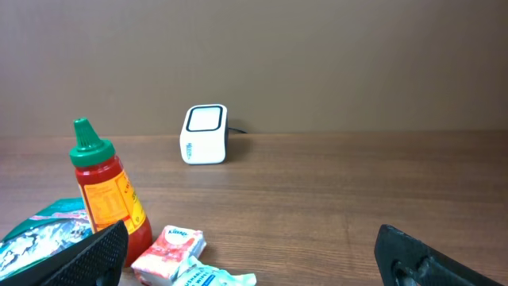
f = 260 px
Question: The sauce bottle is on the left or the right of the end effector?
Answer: Left.

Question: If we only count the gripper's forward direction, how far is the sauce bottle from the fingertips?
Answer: Approximately 145 mm.

